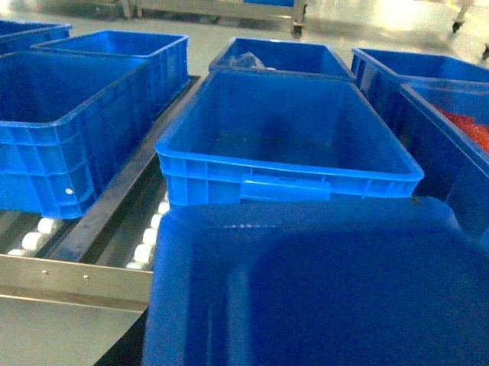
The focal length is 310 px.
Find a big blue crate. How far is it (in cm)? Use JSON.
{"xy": [267, 136], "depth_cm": 77.2}
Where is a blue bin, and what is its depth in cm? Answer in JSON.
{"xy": [163, 51], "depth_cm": 88.0}
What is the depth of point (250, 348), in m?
0.136
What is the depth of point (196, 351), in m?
0.130
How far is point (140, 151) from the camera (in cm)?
65.3
